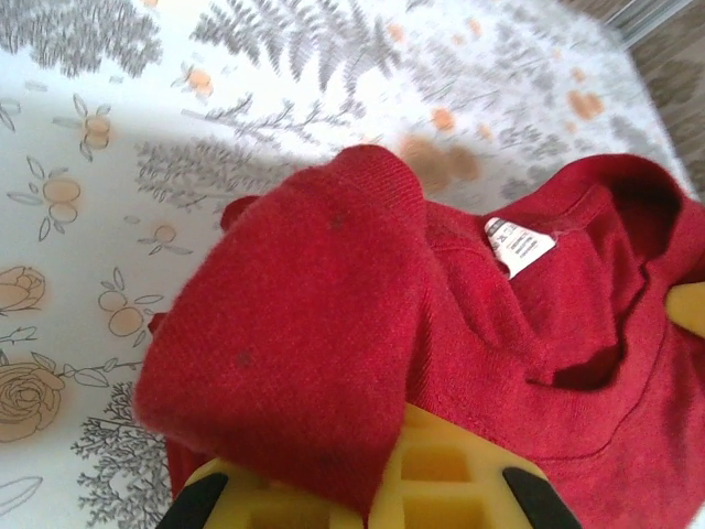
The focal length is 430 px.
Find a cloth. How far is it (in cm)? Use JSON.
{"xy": [360, 297], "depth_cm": 6.9}
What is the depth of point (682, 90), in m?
0.613
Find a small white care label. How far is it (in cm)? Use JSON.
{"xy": [518, 247], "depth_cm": 15.0}
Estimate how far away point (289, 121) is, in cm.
25.1
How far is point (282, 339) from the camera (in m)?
0.061
